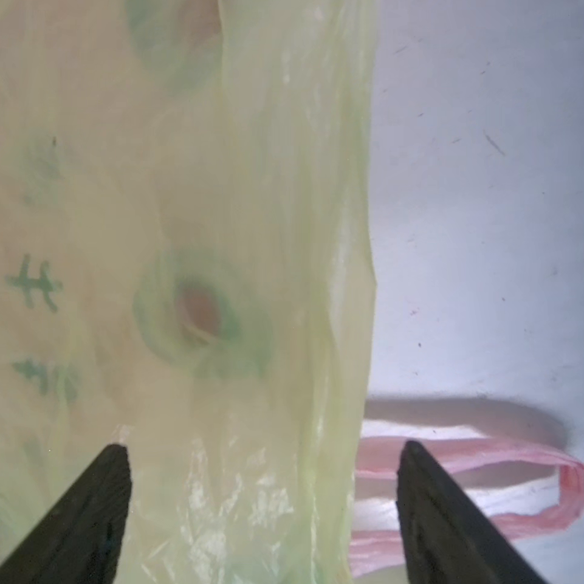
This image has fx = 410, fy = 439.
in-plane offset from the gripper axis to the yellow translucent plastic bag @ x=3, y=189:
96 mm to the left and 34 mm up
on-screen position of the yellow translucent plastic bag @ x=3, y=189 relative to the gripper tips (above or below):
above
